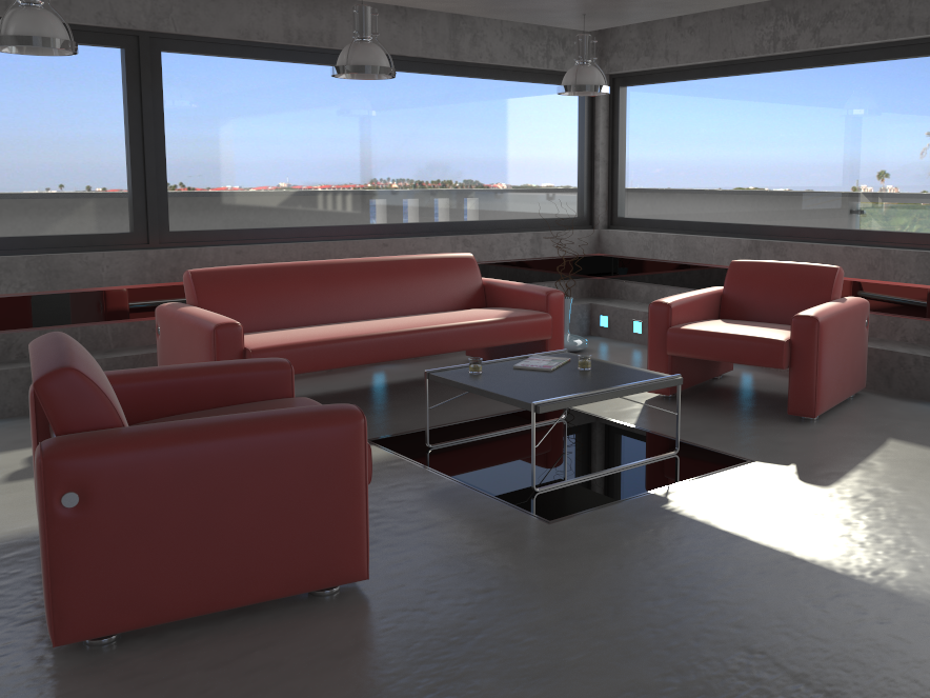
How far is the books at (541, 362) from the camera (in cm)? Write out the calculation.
Edges: (513, 368), (570, 358)
Physical size: about 32.8 cm
Size in the image = sqrt((570 - 513)^2 + (368 - 358)^2) = 58 px
Focal length: about 930 px
Depth = focal length * physical size / size in the image = 930 * 32.8 / 58 = 525.9 cm
